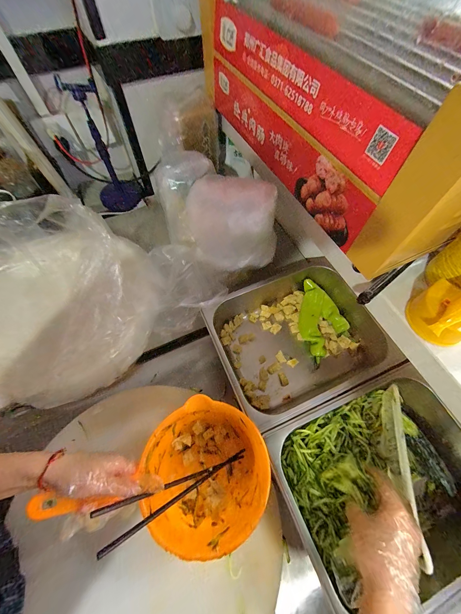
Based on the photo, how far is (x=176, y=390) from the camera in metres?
0.533

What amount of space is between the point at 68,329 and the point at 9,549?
329mm

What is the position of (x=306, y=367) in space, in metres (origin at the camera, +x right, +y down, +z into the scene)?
(0.167, 0.133, 0.540)

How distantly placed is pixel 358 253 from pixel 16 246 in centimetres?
71.3

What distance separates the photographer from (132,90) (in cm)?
56.6

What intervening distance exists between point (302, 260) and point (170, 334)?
392 mm

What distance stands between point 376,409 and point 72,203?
692 millimetres

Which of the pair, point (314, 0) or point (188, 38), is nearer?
point (314, 0)

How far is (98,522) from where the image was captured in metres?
0.310

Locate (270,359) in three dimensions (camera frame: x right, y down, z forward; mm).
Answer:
(90, 119, 550)

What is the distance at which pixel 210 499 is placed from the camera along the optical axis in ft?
1.316

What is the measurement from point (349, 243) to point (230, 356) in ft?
1.105

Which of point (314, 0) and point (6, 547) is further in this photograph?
point (314, 0)

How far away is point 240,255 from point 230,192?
12.1 cm

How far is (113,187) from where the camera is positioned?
785 mm

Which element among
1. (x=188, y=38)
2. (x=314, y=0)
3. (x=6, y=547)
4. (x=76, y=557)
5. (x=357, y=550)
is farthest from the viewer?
(x=188, y=38)

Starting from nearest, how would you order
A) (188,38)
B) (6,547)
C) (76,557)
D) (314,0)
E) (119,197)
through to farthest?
(6,547), (76,557), (314,0), (188,38), (119,197)

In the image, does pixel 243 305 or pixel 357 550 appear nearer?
pixel 357 550

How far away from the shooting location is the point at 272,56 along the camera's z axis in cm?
35.8

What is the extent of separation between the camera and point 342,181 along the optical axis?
31.5 cm

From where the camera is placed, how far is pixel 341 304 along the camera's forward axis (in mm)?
571

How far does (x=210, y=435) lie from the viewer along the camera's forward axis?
0.452 meters

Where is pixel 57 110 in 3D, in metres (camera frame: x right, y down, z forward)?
(-0.455, -0.514, 0.642)
